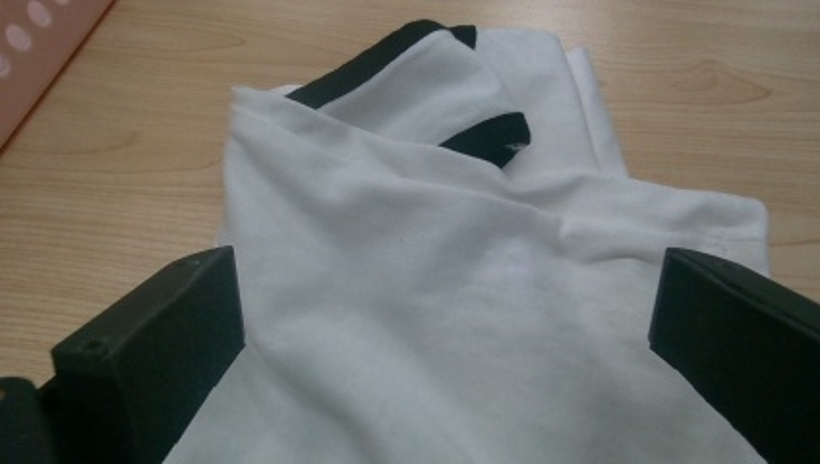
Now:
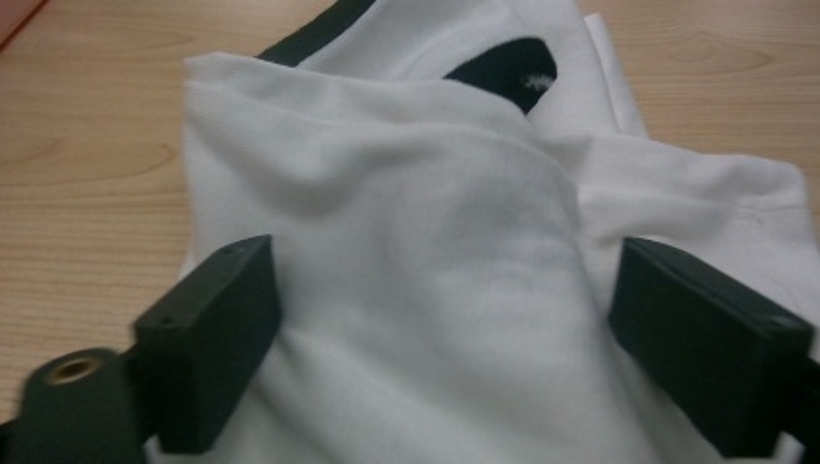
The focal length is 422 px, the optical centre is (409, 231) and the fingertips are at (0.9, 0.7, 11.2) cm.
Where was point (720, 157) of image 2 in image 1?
[691, 193]
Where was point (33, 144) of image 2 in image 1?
[115, 135]
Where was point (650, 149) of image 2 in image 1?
[628, 186]
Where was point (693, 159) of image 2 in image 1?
[667, 194]
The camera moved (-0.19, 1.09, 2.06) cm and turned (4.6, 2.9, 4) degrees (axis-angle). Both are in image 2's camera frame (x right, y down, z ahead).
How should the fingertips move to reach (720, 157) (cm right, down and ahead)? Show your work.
In image 1: (691, 193)
Lens distortion: small
With the camera's turn undone = (691, 193) rotated by (-4.6, -2.9, -4) degrees = (658, 210)
Parallax in x = 658 - 720 = -62 px
Pixels from centre = 658 - 409 = 249 px
Depth = (focal length · move right - pixels from centre · move ahead) / parallax = (422 · (-0.19) - 249 · 2.06) / (-62) = (-80.18 - 512.94) / (-62) = -593.12 / (-62) = 9.6 cm
Right of the camera = (x - centre x) · depth / focal length = (720 - 409) · 9.6 / 422 = 7.1 cm
Down from the camera = (y - centre y) · depth / focal length = (157 - 231) · 9.6 / 422 = -1.7 cm
From the fingertips = (right, down, depth) - fingertips = (7.1, -1.7, 9.6) - (0.9, 0.7, 11.2) = (6.2, -2.4, -1.6) cm
Between the fingers? no
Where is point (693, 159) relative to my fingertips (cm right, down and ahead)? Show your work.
In image 1: (667, 194)
Lens distortion: small
With the camera's turn undone = (667, 194) rotated by (-4.6, -2.9, -4) degrees = (635, 212)
Parallax in x = 635 - 693 = -58 px
Pixels from centre = 635 - 409 = 226 px
Depth = (focal length · move right - pixels from centre · move ahead) / parallax = (422 · (-0.19) - 226 · 2.06) / (-58) = (-80.18 - 465.56) / (-58) = -545.74 / (-58) = 9.4 cm
Right of the camera = (x - centre x) · depth / focal length = (693 - 409) · 9.4 / 422 = 6.3 cm
Down from the camera = (y - centre y) · depth / focal length = (159 - 231) · 9.4 / 422 = -1.6 cm
From the fingertips = (right, down, depth) - fingertips = (6.3, -1.6, 9.4) - (0.9, 0.7, 11.2) = (5.4, -2.3, -1.8) cm
Between the fingers? no
